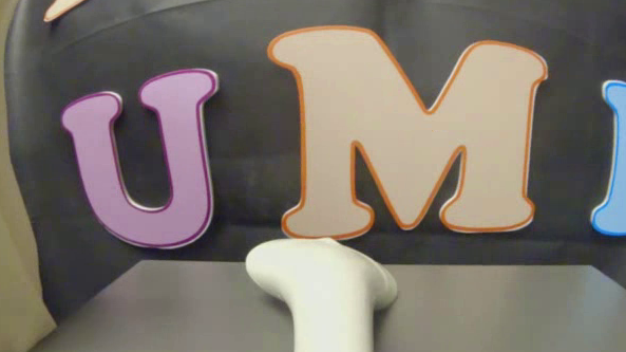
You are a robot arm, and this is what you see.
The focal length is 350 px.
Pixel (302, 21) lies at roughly 421 millimetres from the camera.
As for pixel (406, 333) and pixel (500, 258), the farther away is pixel (500, 258).
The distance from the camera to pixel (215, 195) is 466 millimetres.
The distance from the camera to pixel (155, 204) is 480 millimetres.
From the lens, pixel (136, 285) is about 298 millimetres away.
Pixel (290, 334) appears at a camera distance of 219 millimetres.
